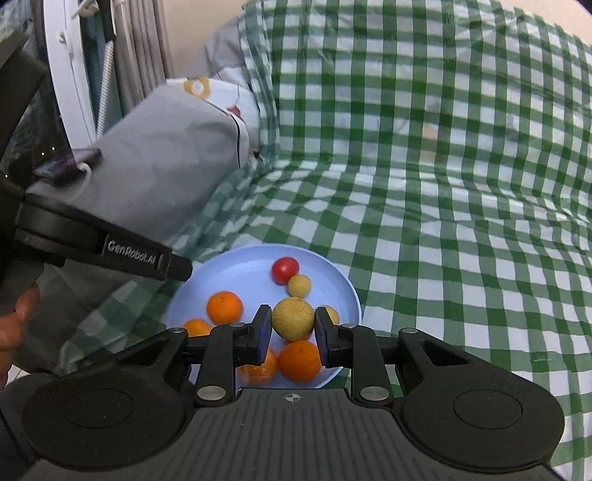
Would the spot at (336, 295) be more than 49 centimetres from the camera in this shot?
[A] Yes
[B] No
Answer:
B
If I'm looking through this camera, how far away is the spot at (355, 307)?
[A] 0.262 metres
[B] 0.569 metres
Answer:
A
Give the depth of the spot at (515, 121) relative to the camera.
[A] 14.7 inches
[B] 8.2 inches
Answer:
A
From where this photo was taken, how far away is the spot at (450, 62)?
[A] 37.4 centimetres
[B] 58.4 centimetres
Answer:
A
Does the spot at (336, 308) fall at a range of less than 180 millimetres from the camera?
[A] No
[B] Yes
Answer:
A
